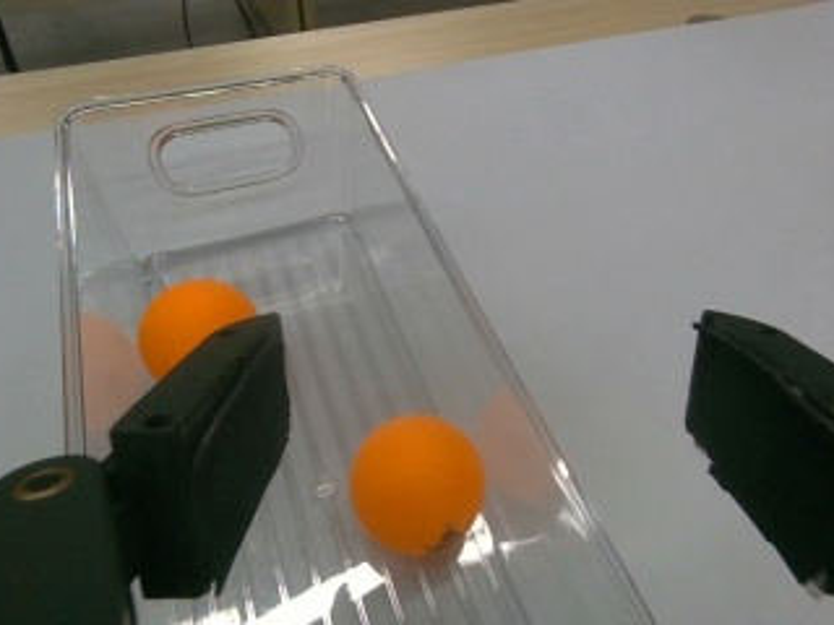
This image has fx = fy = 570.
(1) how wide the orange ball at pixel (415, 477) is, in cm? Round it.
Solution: 4 cm.
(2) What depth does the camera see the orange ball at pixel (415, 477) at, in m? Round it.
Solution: 0.16 m.
